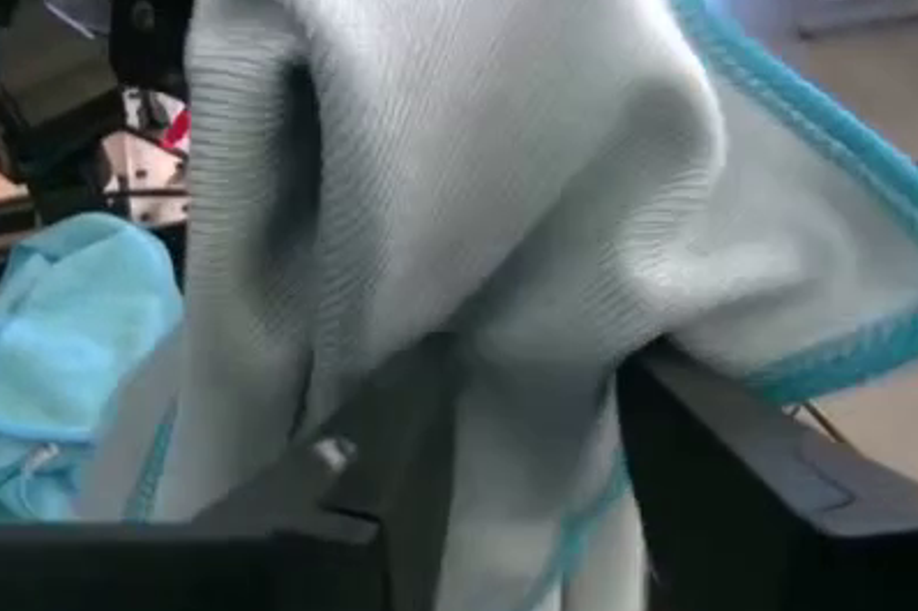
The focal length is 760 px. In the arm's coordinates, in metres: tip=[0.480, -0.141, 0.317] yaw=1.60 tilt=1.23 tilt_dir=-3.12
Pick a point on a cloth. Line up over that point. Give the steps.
Cloth: pixel (464, 157)
Going straight down, the gripper lands at: (557, 372)
Gap right in the picture ≈ -0.014 m
Gap up in the picture ≈ 0.006 m
Picture right, in the arm's axes = (cos(yaw), sin(yaw)) = (cos(1.60), sin(1.60)) = (-0.029, 1.000)
Picture up, in the arm's axes = (-sin(yaw), cos(yaw)) = (-1.000, -0.029)
Move = gap right × picture right + gap up × picture up = -0.014 × (-0.029, 1.000) + 0.006 × (-1.000, -0.029) = (-0.006, -0.014) m
Target = tip + move = (0.480, -0.141) + (-0.006, -0.014) = (0.474, -0.155) m
Distance to move = √((-0.006)² + (-0.014)²) = 0.015 m
Lined up before the move (within 0.02 m)? 0.015 < 0.02, so yes
